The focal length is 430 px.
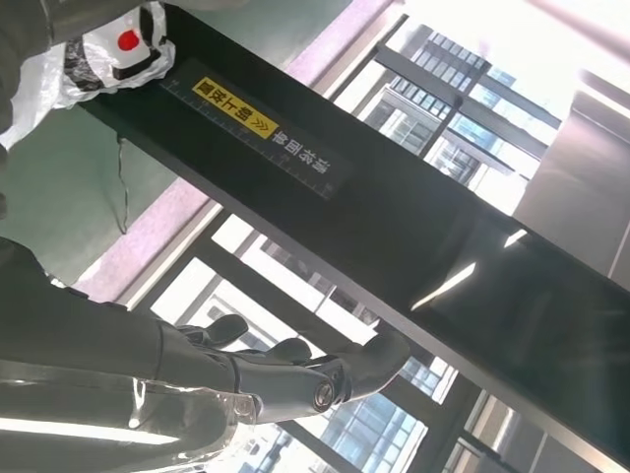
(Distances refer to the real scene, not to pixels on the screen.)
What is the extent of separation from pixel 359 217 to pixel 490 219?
10.1 cm

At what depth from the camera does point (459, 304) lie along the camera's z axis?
301 millimetres

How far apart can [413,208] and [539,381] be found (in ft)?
0.478

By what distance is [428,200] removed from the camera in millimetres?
327

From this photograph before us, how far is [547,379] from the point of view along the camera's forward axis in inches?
11.39

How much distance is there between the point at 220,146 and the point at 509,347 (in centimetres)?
25.5

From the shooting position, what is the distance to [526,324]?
11.86 inches

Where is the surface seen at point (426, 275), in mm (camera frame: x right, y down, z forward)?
(79, 28, 305)

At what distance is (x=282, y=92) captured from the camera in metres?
0.352

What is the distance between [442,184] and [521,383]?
0.151 m

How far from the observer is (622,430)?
0.282 meters

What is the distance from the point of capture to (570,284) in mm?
317

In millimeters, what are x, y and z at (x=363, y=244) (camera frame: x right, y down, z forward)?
(35, 6, 308)

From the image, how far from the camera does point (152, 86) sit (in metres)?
0.341

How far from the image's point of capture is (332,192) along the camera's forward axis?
0.320 m

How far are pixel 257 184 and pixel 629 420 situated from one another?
299 millimetres

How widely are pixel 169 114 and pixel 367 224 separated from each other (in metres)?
0.178

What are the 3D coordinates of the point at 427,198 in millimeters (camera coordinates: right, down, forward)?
(85, -29, 327)
